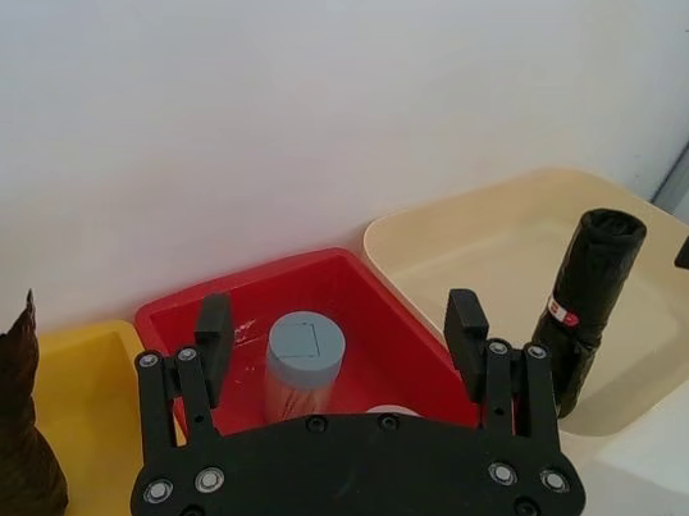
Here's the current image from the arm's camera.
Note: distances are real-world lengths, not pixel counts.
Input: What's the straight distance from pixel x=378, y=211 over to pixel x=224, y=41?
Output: Around 21.3 cm
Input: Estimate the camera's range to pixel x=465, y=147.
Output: Around 47.3 cm
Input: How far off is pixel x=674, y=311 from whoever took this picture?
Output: Around 54.4 cm
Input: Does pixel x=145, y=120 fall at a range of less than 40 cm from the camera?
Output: Yes
